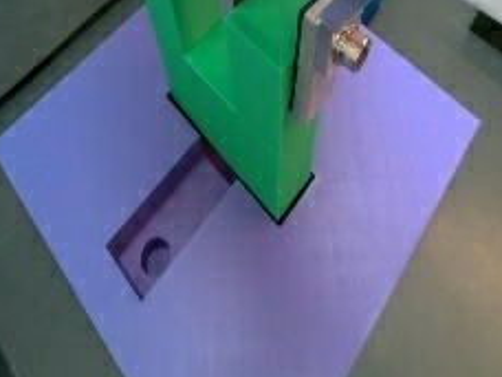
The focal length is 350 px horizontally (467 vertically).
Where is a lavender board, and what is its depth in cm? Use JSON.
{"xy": [254, 318], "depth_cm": 18.3}
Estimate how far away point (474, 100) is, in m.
0.296
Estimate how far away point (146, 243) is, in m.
0.220
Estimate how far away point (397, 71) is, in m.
0.242
